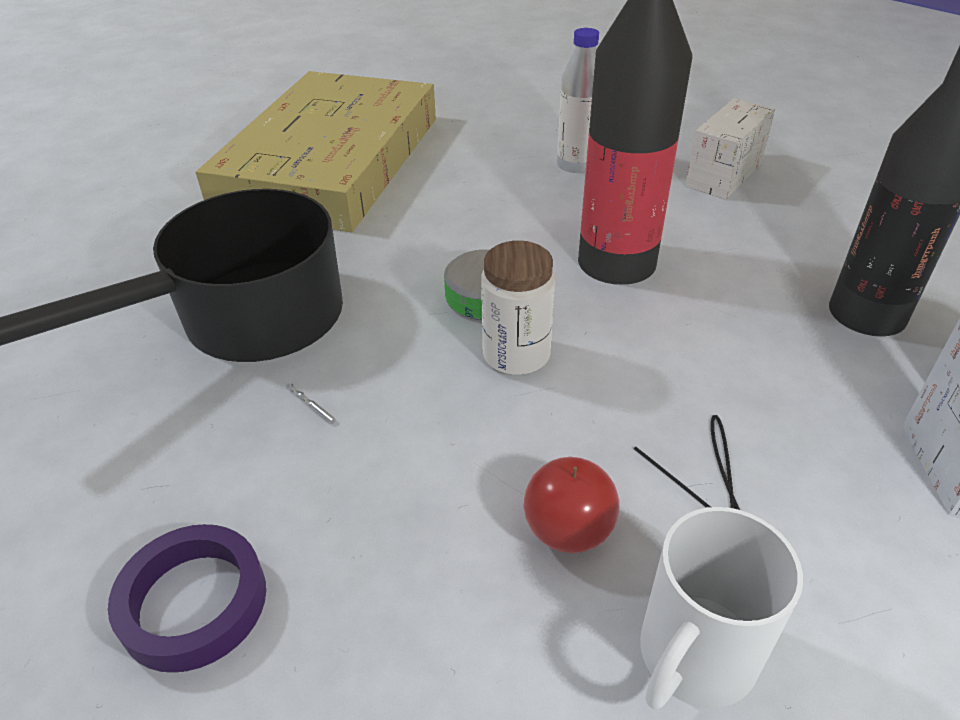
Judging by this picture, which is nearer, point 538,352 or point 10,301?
point 538,352

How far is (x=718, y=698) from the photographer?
47.9 cm

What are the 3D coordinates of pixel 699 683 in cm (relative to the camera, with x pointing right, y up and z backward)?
(13.7, -20.1, -46.9)

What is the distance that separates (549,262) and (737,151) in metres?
0.384

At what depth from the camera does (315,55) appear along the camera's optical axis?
131.8 cm

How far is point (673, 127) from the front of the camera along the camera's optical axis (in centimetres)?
71.0

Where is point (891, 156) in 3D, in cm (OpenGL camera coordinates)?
(35.9, 17.8, -65.9)

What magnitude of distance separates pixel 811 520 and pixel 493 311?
31.1 cm

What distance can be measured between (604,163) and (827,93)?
2.095ft

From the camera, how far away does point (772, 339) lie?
2.462 feet

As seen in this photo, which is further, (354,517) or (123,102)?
(123,102)

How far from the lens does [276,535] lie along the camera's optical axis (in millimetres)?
592

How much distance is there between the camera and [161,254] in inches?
28.88

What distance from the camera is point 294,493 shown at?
621mm

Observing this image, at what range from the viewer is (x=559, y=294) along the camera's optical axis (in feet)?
2.657

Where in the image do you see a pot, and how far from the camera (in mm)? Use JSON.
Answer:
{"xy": [226, 255], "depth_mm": 829}

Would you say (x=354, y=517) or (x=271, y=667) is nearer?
(x=271, y=667)

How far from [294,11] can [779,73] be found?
91.9cm
